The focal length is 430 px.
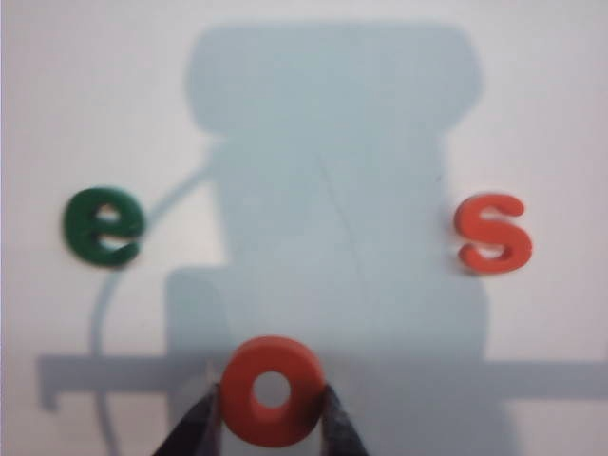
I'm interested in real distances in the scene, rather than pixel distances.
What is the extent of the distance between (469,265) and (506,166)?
3.1 cm

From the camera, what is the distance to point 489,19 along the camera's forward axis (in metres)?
0.12

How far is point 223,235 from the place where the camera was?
13.2 centimetres

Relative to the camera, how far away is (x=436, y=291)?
133 millimetres

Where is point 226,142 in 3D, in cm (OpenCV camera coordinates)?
(-2.5, -2.5, 12.8)

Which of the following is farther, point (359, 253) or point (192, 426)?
point (359, 253)

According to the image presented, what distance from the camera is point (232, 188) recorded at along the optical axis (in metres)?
0.13

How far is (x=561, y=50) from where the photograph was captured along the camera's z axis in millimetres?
124

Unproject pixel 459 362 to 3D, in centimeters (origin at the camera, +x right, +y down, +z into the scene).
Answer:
(4.7, 4.2, 13.6)

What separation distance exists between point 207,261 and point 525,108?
4.11 inches

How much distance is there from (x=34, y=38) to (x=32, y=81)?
12 mm

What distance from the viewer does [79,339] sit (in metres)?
0.14

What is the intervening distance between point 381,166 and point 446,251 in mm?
32

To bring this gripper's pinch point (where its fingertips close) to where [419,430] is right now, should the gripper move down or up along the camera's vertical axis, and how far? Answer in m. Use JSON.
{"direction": "down", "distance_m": 0.028}

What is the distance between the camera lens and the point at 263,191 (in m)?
0.13

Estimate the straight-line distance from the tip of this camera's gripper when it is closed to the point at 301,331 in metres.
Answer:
0.04

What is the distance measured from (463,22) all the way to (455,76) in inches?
0.58

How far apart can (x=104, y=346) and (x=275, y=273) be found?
0.06 meters

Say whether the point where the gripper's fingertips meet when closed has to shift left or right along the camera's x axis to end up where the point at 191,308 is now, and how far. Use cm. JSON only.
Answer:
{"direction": "left", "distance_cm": 2.8}

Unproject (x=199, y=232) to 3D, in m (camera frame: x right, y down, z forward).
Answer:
(-0.033, 0.002, 0.132)

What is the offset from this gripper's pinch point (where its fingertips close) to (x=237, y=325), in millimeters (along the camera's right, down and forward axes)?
(-13, -6, 39)

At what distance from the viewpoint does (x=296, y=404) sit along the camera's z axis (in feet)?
0.31

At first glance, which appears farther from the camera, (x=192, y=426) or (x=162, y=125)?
(x=162, y=125)

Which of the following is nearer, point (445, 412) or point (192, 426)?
point (192, 426)

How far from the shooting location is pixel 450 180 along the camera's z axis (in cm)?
12.9
